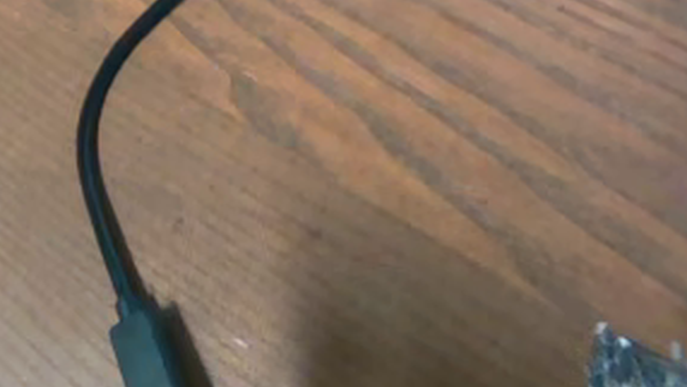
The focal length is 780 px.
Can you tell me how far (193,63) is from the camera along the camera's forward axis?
0.236 metres

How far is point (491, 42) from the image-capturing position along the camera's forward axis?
0.235 meters

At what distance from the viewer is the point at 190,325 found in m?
0.205

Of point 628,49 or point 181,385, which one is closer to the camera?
point 181,385

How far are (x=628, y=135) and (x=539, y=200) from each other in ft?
0.097

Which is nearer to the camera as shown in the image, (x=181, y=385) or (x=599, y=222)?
(x=181, y=385)

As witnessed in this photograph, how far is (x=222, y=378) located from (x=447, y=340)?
57 mm

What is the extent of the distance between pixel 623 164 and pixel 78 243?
14.7 cm

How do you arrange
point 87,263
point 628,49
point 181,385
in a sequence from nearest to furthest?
point 181,385 → point 87,263 → point 628,49

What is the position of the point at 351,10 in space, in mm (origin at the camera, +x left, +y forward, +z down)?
(-2, 241, -56)

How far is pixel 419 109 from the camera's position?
0.745 feet

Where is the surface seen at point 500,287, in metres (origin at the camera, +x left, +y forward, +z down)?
(-0.037, 0.208, 0.023)

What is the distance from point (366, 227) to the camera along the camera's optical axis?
0.703ft

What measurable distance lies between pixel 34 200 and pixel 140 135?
37 millimetres

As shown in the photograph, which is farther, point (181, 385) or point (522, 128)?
point (522, 128)

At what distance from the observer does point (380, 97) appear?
22.9 cm

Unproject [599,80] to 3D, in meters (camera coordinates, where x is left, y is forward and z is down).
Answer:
(-0.067, 0.229, -0.031)

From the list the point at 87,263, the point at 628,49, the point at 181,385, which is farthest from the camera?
the point at 628,49

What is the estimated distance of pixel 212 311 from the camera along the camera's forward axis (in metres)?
0.206

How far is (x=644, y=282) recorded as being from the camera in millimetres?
208

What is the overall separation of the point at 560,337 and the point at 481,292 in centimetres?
2.0

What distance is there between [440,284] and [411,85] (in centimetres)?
5.9

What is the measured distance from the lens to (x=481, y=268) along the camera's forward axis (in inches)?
8.25
